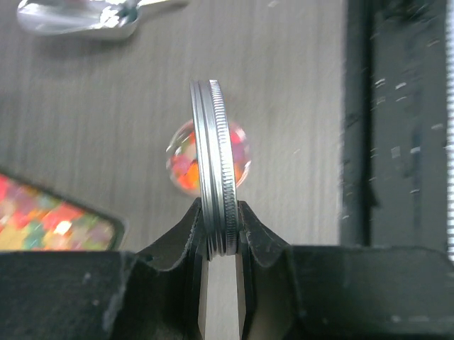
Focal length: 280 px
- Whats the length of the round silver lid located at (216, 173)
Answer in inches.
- 2.7 in
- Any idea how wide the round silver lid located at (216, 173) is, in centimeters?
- 1.1 cm
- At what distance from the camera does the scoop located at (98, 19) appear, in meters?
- 0.290 m
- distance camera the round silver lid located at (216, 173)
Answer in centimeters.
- 9.4 cm
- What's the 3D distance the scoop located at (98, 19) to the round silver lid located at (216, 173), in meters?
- 0.286 m
